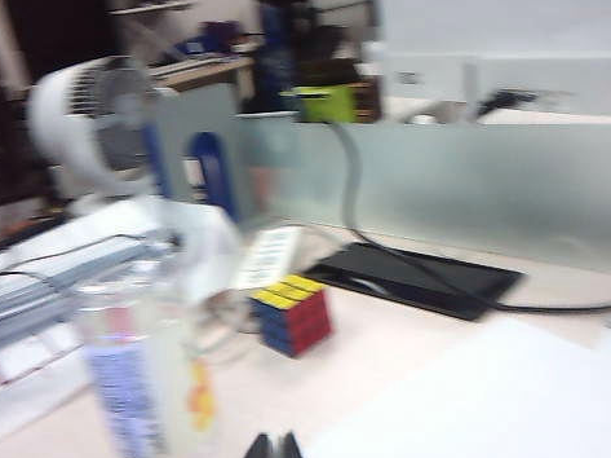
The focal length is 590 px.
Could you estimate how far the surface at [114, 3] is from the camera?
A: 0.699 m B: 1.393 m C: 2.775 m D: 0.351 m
B

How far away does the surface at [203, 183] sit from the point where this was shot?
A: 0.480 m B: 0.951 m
B

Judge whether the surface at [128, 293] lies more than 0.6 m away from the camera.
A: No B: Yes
A

